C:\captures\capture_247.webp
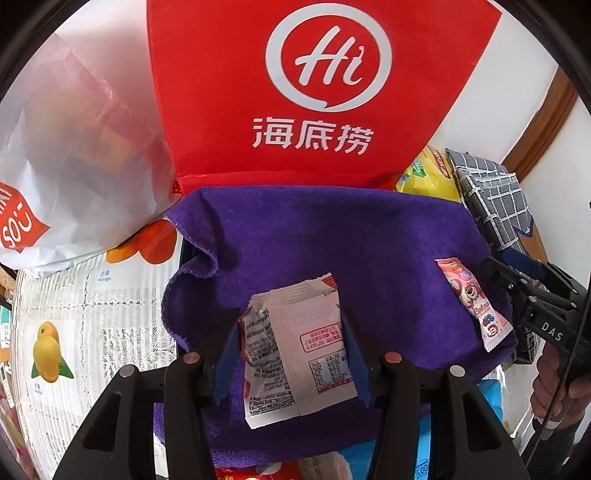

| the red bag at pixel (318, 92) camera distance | 12.3cm |
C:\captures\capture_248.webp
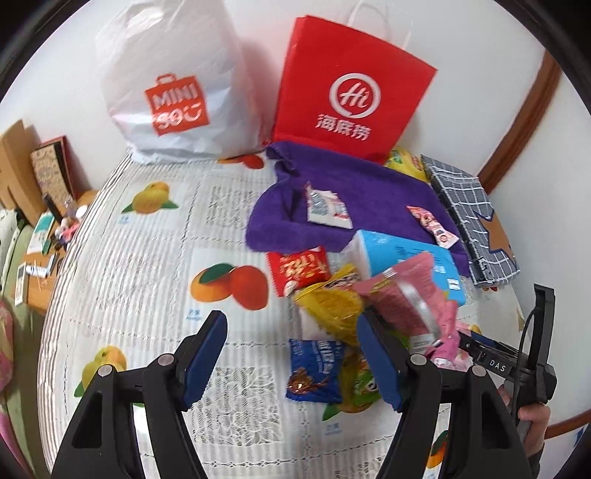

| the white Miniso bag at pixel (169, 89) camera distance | 21.3cm |
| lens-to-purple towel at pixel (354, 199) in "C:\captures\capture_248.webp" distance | 36.1cm |
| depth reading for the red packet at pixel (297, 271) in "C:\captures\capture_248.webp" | 23.2cm |
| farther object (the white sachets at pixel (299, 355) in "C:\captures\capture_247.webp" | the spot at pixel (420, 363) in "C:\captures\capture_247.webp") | the spot at pixel (420, 363) in "C:\captures\capture_247.webp" |
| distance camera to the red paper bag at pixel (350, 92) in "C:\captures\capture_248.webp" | 28.5cm |
